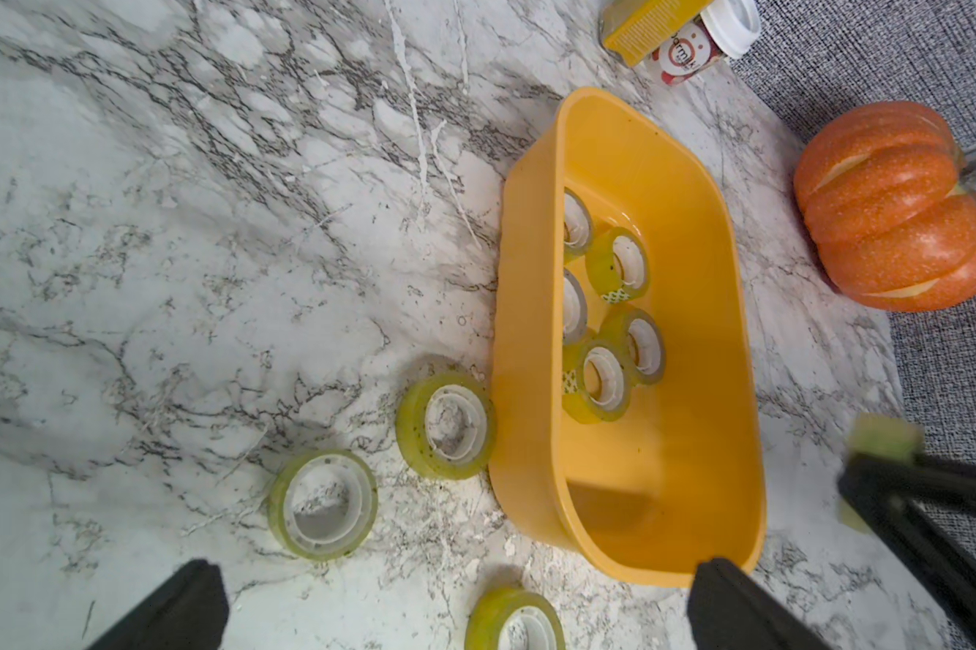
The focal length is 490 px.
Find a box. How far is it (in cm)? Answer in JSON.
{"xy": [668, 428], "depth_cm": 31.7}
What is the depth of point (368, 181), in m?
0.254
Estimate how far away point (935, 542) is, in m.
0.153
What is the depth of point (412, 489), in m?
0.226
